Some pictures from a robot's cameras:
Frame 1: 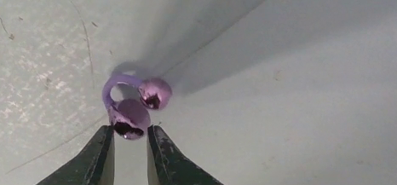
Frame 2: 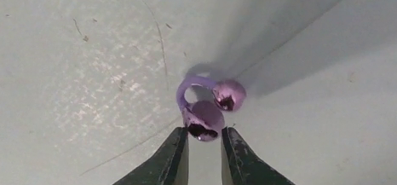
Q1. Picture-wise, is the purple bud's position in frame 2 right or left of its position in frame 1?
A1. Right.

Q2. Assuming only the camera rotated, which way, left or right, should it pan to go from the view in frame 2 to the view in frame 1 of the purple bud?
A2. Right.

